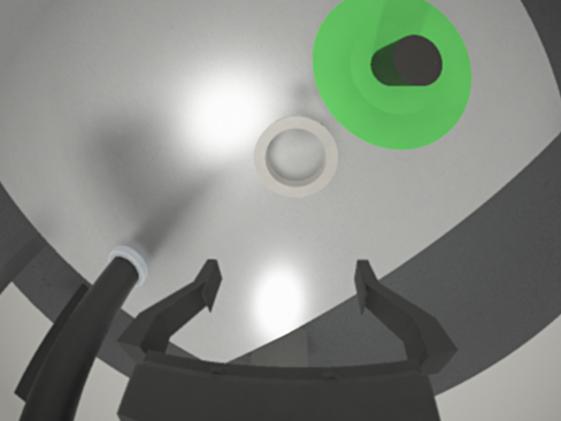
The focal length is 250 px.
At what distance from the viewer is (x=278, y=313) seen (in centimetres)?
46.6

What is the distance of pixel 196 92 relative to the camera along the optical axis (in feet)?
0.96

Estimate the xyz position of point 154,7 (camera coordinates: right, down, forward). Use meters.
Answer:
(-0.181, -0.284, 0.235)

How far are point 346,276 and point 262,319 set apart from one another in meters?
0.20

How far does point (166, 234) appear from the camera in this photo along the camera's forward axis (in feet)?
1.30

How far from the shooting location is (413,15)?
21.2 centimetres

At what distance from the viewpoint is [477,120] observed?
0.27 m

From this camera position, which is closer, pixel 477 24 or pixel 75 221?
pixel 477 24

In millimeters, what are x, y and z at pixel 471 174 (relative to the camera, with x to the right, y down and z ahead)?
(297, -65, 306)

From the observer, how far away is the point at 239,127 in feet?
1.02

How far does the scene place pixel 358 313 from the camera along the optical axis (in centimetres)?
172.0

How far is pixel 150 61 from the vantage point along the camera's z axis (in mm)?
272

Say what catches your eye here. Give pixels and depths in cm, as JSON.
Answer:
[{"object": "plate", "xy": [376, 100], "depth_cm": 27.7}, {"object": "cylinder", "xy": [407, 62], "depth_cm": 18.3}]

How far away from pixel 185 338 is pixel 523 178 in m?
2.06

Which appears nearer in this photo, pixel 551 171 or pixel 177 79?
pixel 177 79

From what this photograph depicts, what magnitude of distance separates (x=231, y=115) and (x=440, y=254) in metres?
1.66

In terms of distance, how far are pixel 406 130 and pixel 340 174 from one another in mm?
108
